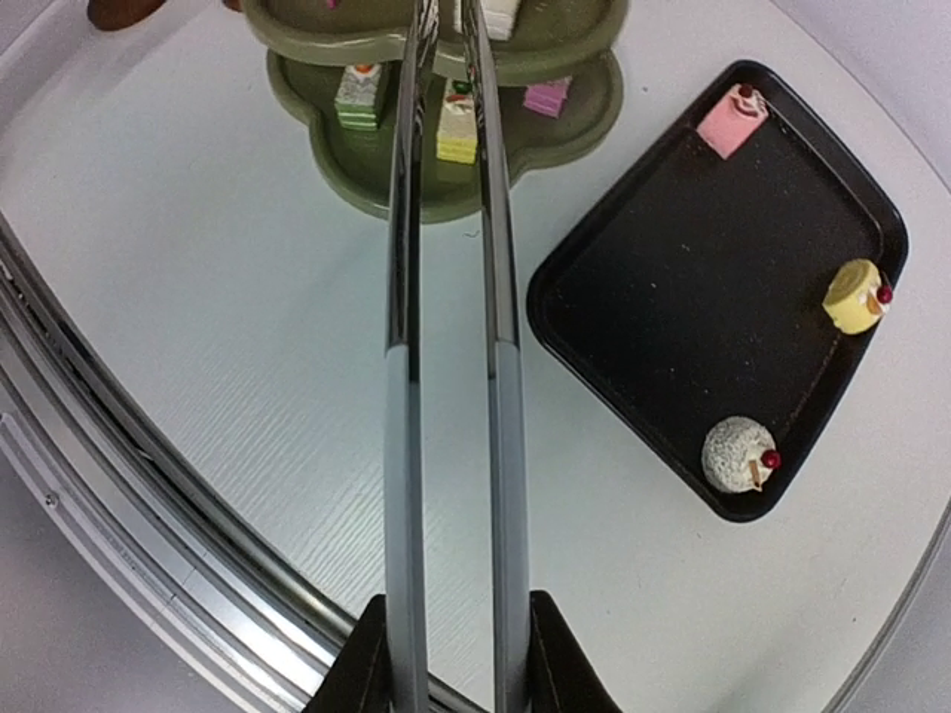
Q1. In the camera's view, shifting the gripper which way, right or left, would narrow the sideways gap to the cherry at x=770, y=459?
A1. right

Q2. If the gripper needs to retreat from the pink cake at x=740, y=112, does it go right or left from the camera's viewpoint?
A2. left

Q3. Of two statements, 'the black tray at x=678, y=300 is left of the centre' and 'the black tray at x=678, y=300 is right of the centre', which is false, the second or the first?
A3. the first

